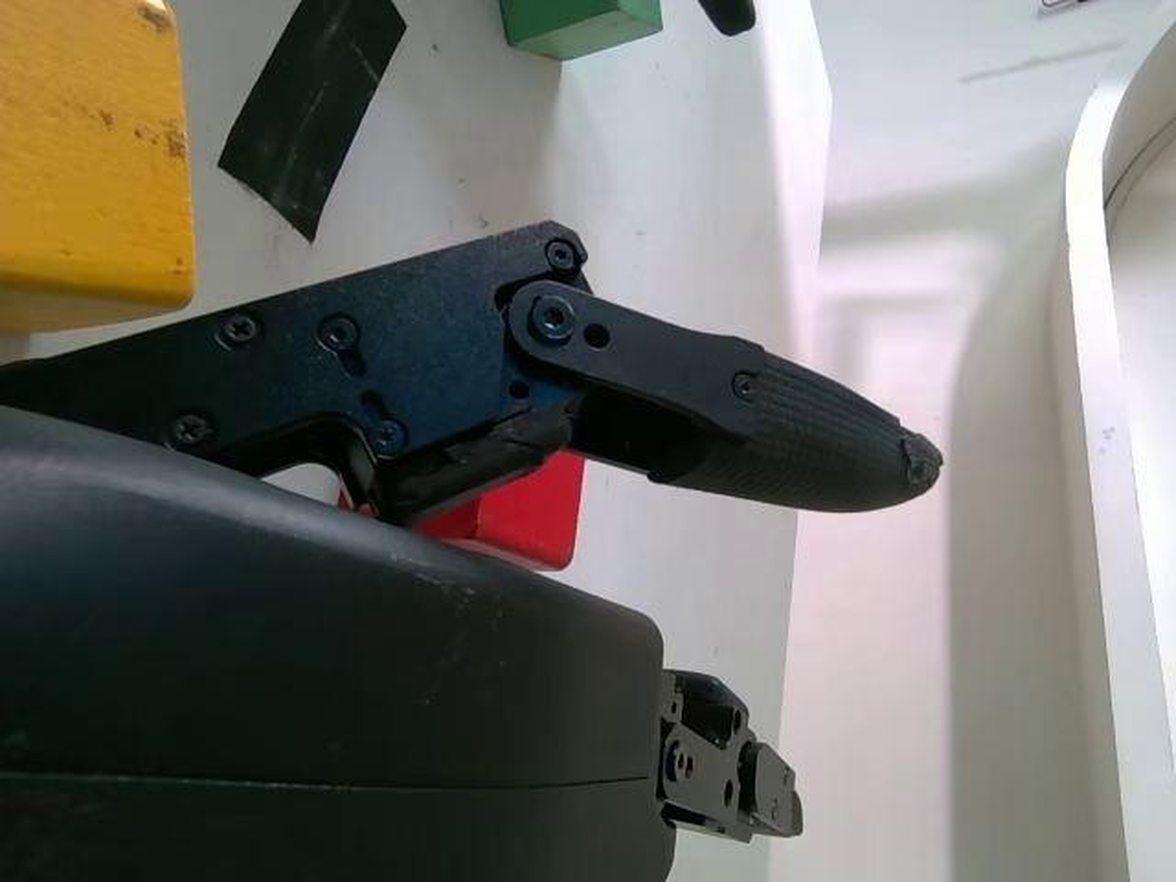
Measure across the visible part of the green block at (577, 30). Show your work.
Real size ≈ 5.7 cm
Edge pixels: (506, 30), (660, 30)
Size in pixels = 660 − 506 = 154 px
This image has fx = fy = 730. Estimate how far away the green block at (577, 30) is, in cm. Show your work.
Depth = focal length × real size / size in pixels = 730 × 5.7 / 154 = 27.0 cm
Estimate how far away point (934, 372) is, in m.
0.785
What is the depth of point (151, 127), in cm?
10.5
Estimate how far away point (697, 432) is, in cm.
9.3
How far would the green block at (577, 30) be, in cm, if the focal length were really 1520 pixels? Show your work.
Depth = focal length × real size / size in pixels = 1520 × 5.7 / 154 = 56.3 cm
